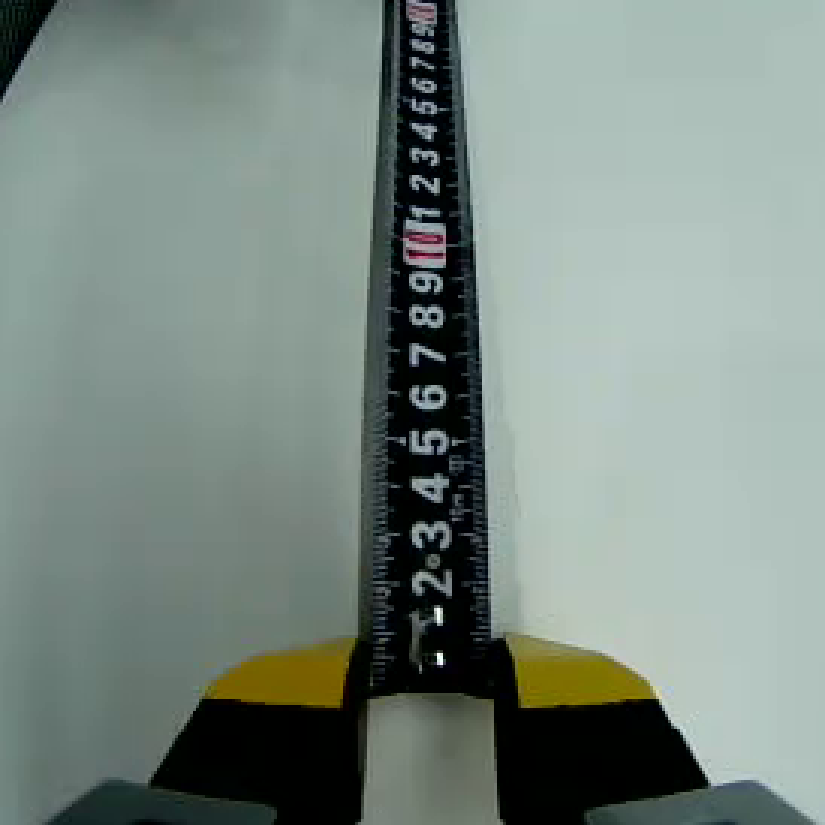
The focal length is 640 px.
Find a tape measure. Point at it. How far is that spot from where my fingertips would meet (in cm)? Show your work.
Where the fingertips would meet: pixel (429, 636), depth ≈ 12.5 cm
Tape measure: pixel (429, 618), depth ≈ 11.7 cm
Ahead = object depth − fingertip depth = 11.7 − 12.5 = -0.8 cm
Right of the fingertips ≈ 0.0 cm
Down from the fingertips ≈ -0.8 cm
Total distance = √(ahead² + right² + down²) = √((-0.8)² + 0.0² + (-0.8)²) = 1.1 cm
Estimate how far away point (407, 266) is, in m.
0.153
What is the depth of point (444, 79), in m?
0.183
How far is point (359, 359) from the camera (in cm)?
15.6
